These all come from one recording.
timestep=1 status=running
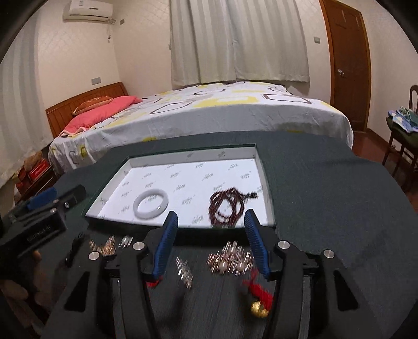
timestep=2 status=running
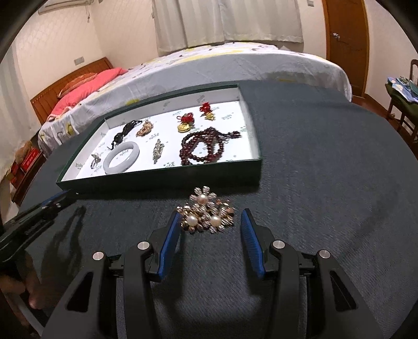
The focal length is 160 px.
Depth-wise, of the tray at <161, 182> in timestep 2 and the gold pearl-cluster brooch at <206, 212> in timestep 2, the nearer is the gold pearl-cluster brooch.
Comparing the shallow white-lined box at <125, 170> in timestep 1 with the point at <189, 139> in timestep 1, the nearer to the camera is the shallow white-lined box at <125, 170> in timestep 1.
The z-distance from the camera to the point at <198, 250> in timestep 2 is 0.12 m.
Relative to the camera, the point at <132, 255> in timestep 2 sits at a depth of 0.07 m.
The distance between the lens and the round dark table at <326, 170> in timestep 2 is 0.15 m.
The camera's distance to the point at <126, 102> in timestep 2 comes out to 0.54 m.
